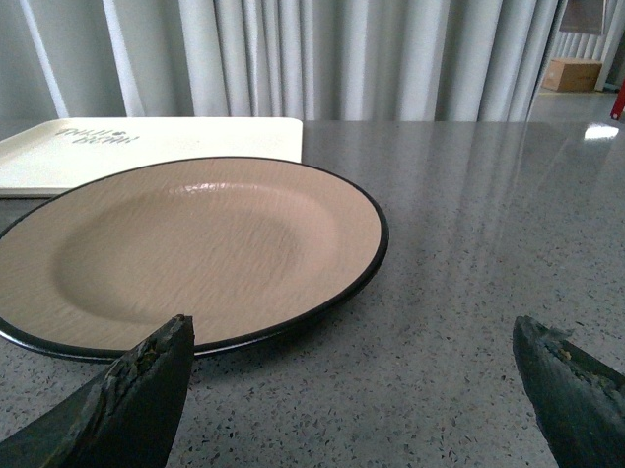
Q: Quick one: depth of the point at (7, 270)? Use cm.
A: 20.0 centimeters
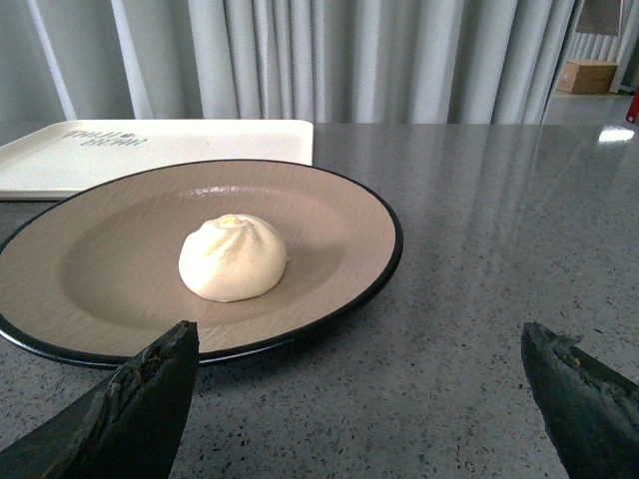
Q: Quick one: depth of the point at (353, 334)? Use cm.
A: 22.5 centimeters
